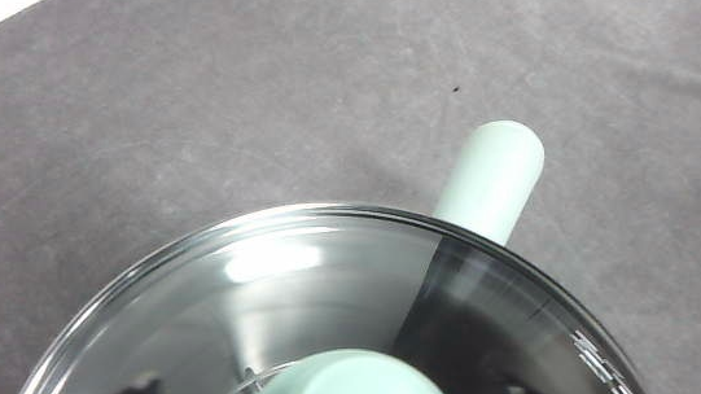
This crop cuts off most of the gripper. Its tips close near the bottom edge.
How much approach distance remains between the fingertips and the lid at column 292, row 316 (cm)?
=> 5.2cm
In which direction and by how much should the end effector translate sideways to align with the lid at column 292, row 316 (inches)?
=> 0.4in left
